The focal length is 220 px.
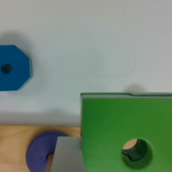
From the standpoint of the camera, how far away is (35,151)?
1.056ft

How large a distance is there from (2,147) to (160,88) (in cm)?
27.1

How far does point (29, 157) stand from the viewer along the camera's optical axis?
322mm

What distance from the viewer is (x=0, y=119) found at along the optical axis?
35.5 centimetres

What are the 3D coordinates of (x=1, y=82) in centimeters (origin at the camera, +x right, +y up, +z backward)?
(-12.7, 0.5, -32.7)

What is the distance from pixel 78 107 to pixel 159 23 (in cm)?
19.2

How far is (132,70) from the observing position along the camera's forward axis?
0.370 m

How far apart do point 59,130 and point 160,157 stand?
0.247m

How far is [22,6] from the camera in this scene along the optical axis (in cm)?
34.9

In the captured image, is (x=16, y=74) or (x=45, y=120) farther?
(x=45, y=120)

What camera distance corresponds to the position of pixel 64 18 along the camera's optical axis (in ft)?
1.168

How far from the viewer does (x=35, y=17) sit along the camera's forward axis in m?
0.352

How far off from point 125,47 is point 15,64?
17.8 cm

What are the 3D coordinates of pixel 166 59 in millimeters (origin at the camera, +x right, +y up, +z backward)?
(134, 43, -374)

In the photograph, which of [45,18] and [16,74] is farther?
[45,18]

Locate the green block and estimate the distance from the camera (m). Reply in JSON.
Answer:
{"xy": [136, 132], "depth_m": 0.108}

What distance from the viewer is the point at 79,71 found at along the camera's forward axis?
14.26 inches
